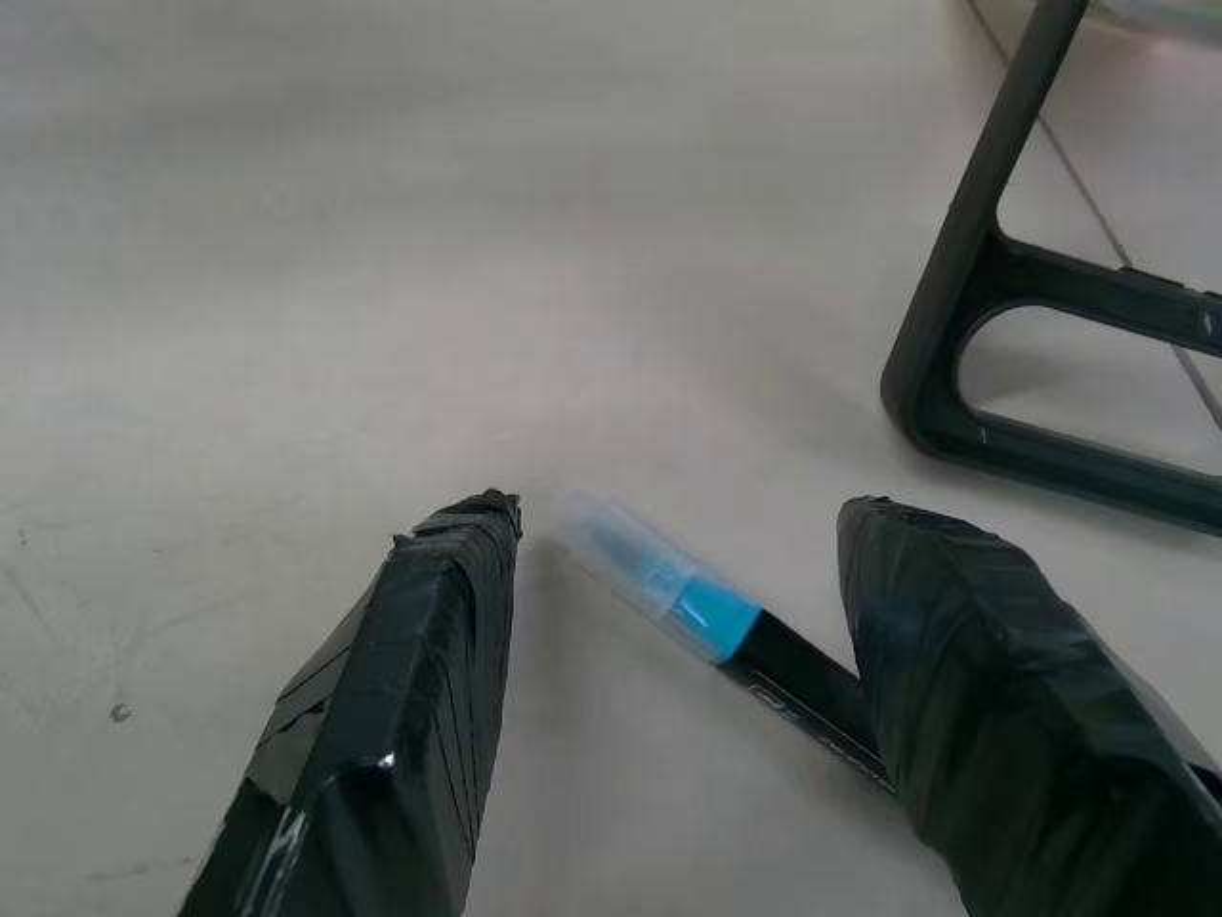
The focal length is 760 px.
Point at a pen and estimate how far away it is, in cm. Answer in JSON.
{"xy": [655, 574], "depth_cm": 10.6}
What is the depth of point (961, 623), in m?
0.068
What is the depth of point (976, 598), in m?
0.067
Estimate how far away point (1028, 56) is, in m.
0.106
